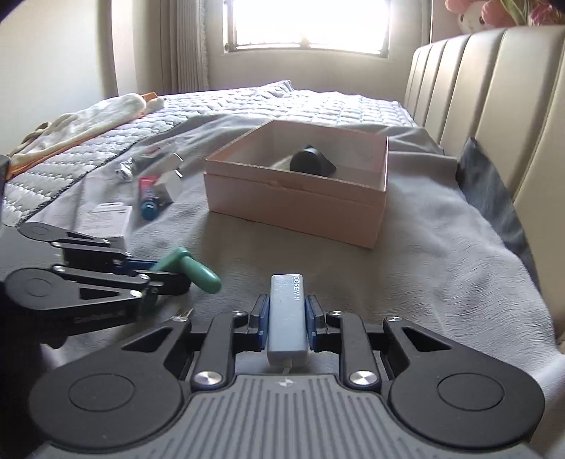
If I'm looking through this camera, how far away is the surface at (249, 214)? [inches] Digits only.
11.9
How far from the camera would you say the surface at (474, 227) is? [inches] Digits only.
10.9
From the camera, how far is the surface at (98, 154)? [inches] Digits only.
21.8
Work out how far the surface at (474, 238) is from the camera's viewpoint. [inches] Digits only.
10.0
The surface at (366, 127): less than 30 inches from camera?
yes
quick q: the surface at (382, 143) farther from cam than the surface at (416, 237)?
yes
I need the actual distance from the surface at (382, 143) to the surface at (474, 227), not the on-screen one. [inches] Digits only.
7.5
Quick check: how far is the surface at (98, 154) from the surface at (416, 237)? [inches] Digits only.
29.5
